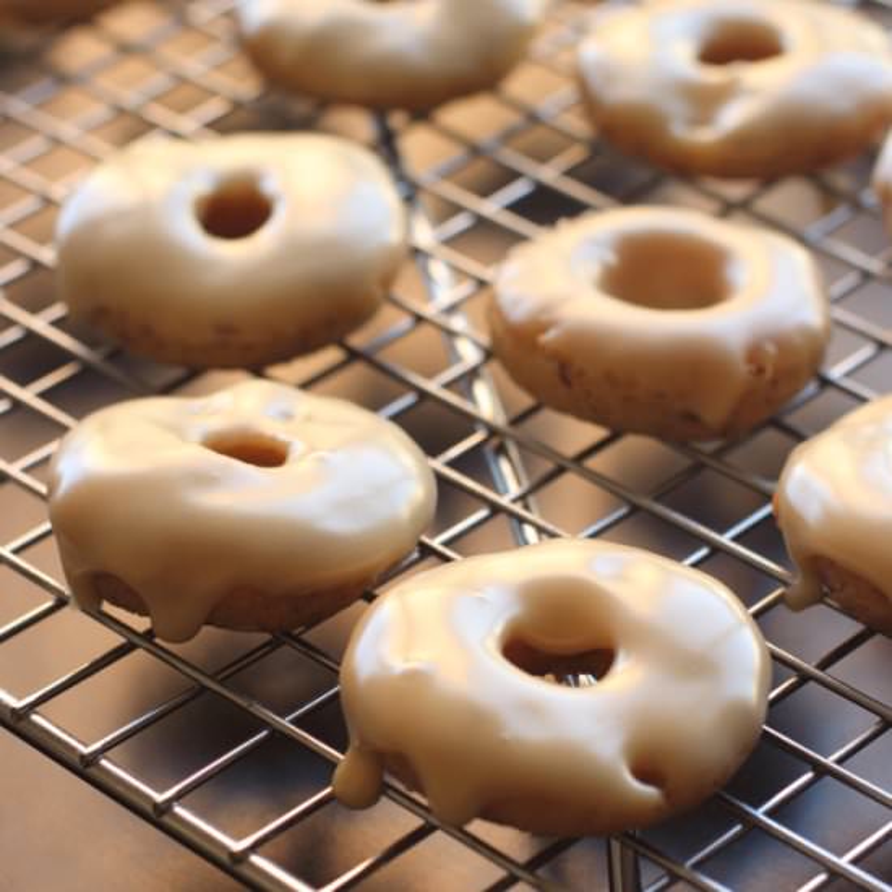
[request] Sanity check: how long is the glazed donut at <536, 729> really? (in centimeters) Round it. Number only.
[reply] 7
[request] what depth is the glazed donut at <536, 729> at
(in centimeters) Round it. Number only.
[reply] 45
